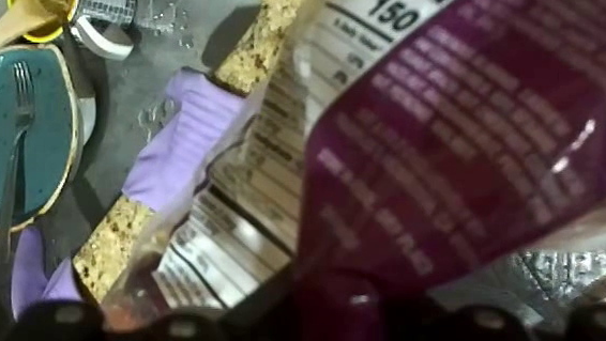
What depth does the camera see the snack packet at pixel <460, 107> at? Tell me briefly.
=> That's 14.7 centimetres.
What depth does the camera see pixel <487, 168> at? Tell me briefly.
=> That's 14.3 centimetres.
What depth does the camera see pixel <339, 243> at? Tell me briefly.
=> That's 14.5 centimetres.
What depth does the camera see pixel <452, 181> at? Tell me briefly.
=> That's 14.3 centimetres.
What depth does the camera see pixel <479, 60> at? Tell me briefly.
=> That's 14.9 centimetres.
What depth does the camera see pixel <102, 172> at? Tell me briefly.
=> That's 76.9 centimetres.
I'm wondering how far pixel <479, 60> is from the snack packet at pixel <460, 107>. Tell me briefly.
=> I'd say 1.0 centimetres.
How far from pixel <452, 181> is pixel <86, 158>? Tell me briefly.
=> 68.2 centimetres or so.
